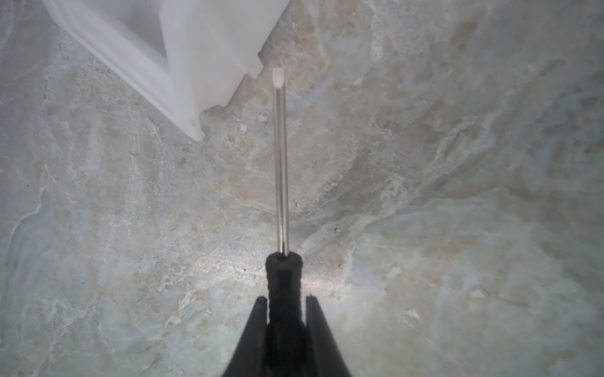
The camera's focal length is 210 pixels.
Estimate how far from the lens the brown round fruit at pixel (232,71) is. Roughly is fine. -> I can't spot any brown round fruit.
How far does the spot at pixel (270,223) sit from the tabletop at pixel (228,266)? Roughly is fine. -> 2 inches.
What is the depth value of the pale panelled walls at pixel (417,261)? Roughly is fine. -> No pale panelled walls in view, so I can't say.
